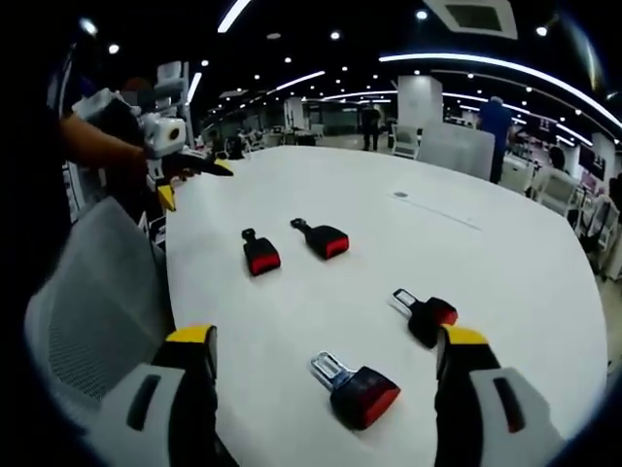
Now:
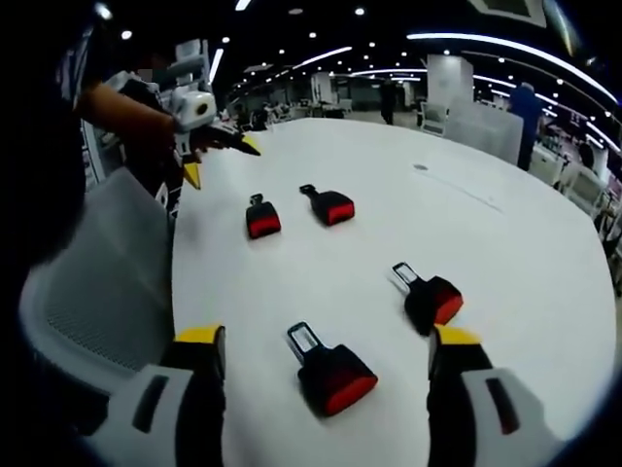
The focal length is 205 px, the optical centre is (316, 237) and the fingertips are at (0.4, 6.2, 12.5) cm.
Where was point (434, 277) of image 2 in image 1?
[431, 298]
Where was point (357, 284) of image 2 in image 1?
[362, 312]
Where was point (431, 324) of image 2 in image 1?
[434, 338]
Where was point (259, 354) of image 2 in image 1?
[287, 385]
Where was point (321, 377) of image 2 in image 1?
[352, 397]
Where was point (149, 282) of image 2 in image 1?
[143, 319]
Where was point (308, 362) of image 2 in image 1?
[336, 386]
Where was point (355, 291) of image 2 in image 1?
[362, 318]
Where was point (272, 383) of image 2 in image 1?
[305, 410]
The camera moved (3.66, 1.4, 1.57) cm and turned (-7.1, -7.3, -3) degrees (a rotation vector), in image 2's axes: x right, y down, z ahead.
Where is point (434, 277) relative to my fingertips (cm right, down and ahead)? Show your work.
In image 1: (431, 298)
Lens distortion: too large to triangulate
Depth by eye ≈ 17.4 cm
Right of the camera ≈ 11.5 cm
Down from the camera ≈ 3.9 cm
From the fingertips = (right, down, depth) - fingertips = (11.5, 3.9, 17.4) - (0.4, 6.2, 12.5) = (11.1, -2.3, 4.9) cm
Between the fingers? no
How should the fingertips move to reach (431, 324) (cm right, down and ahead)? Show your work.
In image 1: (434, 338)
Lens distortion: too large to triangulate
Depth by eye ≈ 14.8 cm
Right of the camera ≈ 10.0 cm
Down from the camera ≈ 7.6 cm
From the fingertips = (right, down, depth) - fingertips = (10.0, 7.6, 14.8) - (0.4, 6.2, 12.5) = (9.6, 1.4, 2.3) cm
Between the fingers? no
